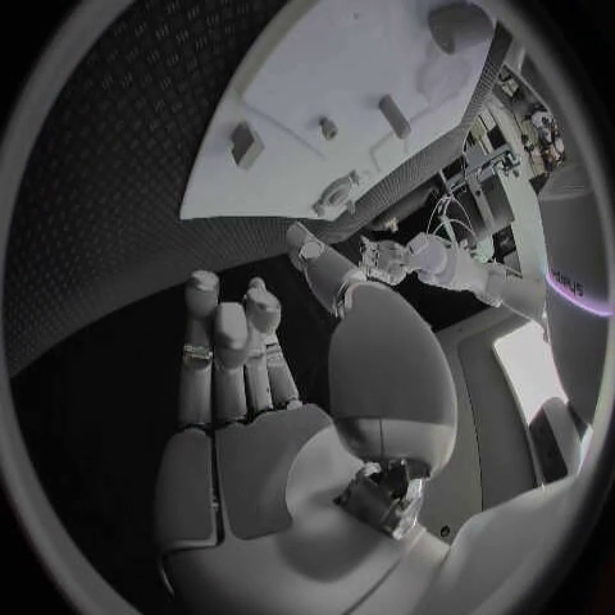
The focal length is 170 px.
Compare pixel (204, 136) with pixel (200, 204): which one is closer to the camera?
pixel (204, 136)
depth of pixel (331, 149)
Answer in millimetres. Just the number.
162
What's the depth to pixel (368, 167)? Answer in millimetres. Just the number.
260
